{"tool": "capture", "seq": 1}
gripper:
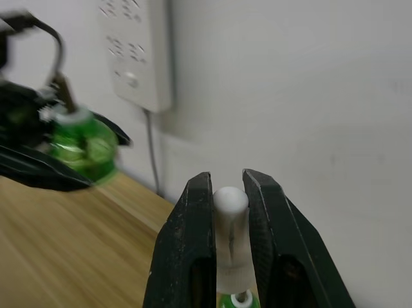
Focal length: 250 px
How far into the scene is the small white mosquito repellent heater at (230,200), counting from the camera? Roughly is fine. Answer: ~3 inches
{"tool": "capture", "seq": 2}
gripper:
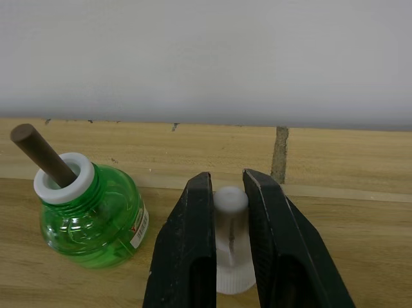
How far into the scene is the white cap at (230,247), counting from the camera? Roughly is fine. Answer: ~4 inches
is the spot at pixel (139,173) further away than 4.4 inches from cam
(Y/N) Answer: Y
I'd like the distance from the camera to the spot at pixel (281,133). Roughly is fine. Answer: ~8 inches
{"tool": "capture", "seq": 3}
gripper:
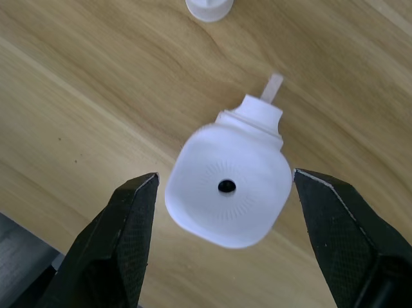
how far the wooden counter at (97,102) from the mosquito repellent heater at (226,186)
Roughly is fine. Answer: ~4 inches
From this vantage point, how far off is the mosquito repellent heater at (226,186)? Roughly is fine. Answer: ~4 inches
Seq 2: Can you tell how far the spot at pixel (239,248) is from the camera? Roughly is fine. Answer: ~4 inches
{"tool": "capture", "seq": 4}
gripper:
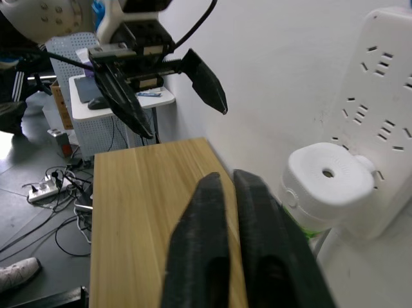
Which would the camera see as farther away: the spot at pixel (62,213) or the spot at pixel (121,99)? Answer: The spot at pixel (62,213)
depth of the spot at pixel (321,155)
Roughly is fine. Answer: ~8 inches
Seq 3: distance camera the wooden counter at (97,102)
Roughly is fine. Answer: ~6 inches
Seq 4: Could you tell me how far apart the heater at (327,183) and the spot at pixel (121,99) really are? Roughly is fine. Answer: ~6 inches
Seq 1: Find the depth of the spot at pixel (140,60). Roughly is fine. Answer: ~10 inches
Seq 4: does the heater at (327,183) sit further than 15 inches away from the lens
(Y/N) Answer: N
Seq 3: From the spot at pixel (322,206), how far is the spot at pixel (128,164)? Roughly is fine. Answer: ~4 inches
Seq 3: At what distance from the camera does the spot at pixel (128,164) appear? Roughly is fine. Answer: ~6 inches
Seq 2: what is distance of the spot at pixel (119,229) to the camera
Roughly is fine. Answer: ~5 inches
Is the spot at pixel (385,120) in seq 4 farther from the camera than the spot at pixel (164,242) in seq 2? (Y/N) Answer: Y
